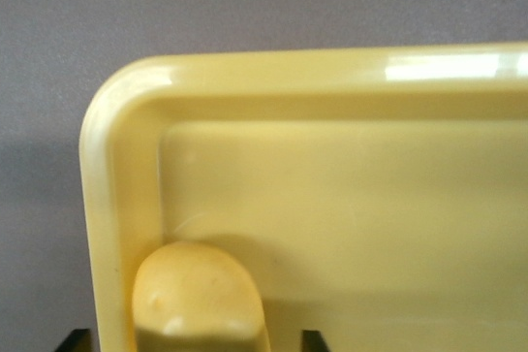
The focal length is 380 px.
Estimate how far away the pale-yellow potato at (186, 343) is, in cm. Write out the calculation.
Real size ≈ 5.7 cm
Opposite edges: (137, 351), (266, 332)
Size in the image = sqrt((266 - 137)^2 + (351 - 332)^2) = 130 px
Distance from the camera = focal length * real size / size in the image = 380 * 5.7 / 130 = 16.7 cm
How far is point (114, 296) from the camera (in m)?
0.181
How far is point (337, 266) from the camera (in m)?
0.173
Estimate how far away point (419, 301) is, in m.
0.169
